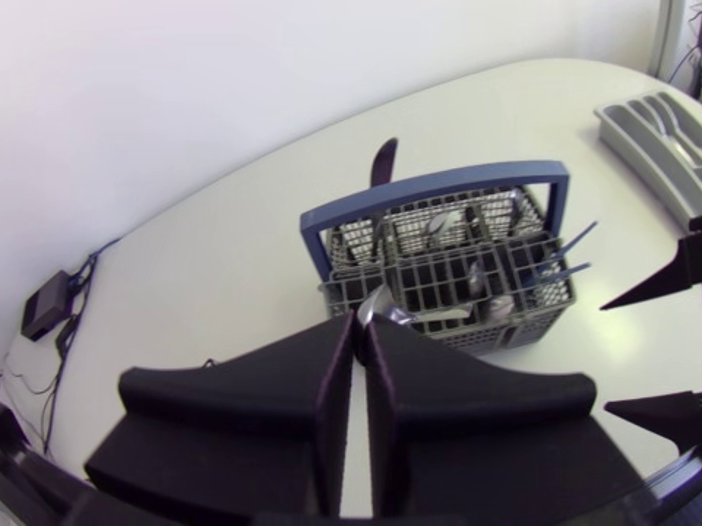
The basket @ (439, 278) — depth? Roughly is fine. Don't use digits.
twenty-nine centimetres
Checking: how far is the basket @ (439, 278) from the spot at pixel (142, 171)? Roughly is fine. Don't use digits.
sixty-two centimetres
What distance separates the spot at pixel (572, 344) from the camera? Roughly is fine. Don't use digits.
thirty-two centimetres
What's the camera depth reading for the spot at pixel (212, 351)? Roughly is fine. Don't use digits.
forty-five centimetres
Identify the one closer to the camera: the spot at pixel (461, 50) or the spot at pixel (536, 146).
the spot at pixel (536, 146)
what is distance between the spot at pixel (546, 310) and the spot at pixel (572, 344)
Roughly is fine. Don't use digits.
thirteen centimetres
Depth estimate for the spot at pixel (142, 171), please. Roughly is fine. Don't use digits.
fifty-eight centimetres
